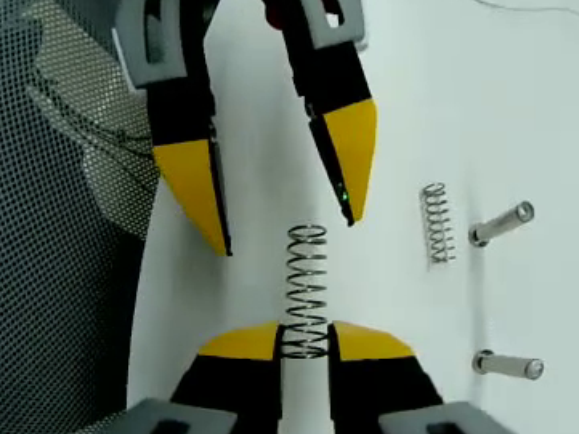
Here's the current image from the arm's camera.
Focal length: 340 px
Checking the chair at 28,168 against the point at 403,208, the farther from the camera turns out to be the point at 403,208.
As the crow flies, the chair at 28,168 to the point at 175,223 is 10.4 cm.
The point at 89,45 is at a depth of 17.6 cm.
Depth-wise, of the point at 36,231 and the point at 520,122, the nearer is the point at 36,231.
